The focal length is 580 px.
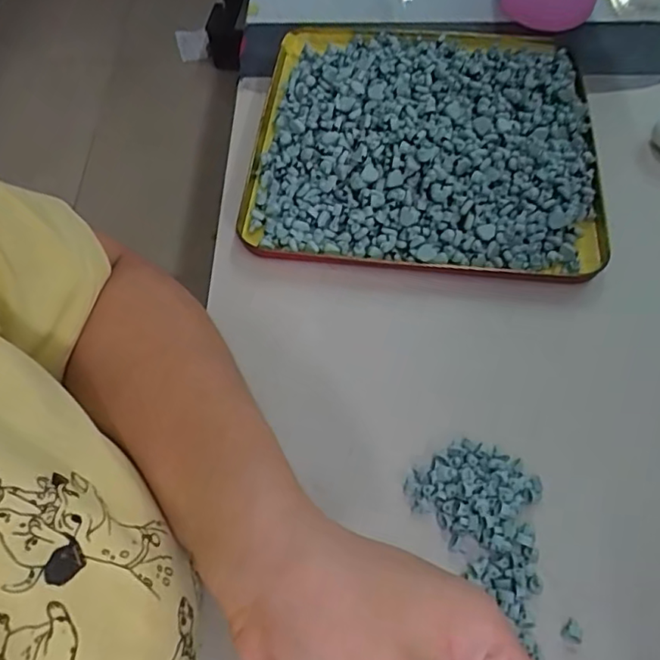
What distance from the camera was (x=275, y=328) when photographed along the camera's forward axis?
14.46 inches

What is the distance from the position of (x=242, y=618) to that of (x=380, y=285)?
226 mm

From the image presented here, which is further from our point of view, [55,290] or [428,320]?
[428,320]

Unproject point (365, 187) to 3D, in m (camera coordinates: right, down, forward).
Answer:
(0.023, -0.095, 0.387)

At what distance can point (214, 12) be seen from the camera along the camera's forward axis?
1946 mm

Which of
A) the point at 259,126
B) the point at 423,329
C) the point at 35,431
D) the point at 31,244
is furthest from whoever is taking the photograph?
the point at 259,126

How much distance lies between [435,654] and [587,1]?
1.884 feet

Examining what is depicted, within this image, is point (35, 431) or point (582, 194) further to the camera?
point (582, 194)

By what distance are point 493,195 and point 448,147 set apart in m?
0.047

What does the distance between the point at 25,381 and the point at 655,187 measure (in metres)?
0.439

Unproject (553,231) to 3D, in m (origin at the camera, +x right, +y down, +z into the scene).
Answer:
(0.144, -0.064, 0.377)

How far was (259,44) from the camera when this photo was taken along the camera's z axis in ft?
1.660

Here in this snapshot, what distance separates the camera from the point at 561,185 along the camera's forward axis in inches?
15.48

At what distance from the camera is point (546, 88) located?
445mm

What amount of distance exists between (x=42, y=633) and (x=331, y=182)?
300 millimetres

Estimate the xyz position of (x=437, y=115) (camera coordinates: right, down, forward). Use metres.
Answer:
(0.075, -0.149, 0.405)

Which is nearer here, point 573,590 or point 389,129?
point 573,590

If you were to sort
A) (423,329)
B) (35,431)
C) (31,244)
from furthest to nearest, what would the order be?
(423,329) > (31,244) > (35,431)

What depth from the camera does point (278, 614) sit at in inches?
7.26

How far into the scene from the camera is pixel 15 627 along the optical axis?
0.568ft

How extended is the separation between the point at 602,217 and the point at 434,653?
310mm

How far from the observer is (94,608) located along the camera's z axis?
0.193m

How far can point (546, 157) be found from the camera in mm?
395
